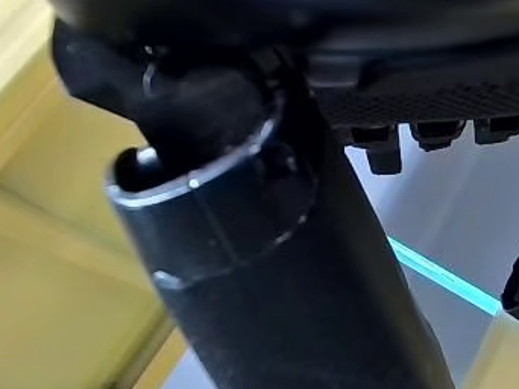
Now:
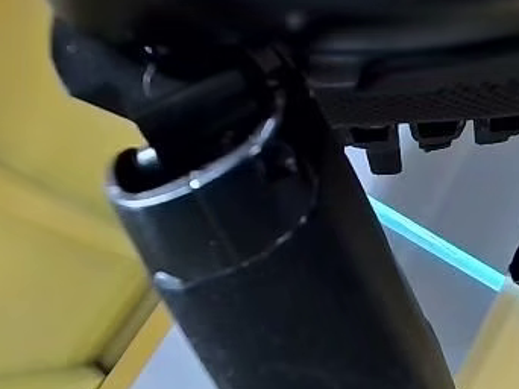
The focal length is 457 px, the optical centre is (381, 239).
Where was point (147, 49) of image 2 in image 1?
on the gripper
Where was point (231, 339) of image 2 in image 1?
on the gripper
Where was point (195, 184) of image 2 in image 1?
on the gripper
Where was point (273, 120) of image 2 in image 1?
on the gripper
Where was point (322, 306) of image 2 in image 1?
on the gripper
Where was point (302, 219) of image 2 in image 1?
on the gripper
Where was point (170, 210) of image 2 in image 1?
on the gripper
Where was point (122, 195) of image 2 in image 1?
on the gripper
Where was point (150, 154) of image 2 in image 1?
on the gripper
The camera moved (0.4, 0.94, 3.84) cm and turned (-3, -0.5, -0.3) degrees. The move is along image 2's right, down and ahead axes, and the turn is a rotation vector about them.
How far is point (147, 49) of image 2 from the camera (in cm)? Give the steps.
In image 1: it moves with the camera, so can't triangulate
Depth by eye ≈ 5.7 cm
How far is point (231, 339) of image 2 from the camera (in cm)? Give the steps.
In image 1: it moves with the camera, so can't triangulate
Depth by eye ≈ 6.3 cm
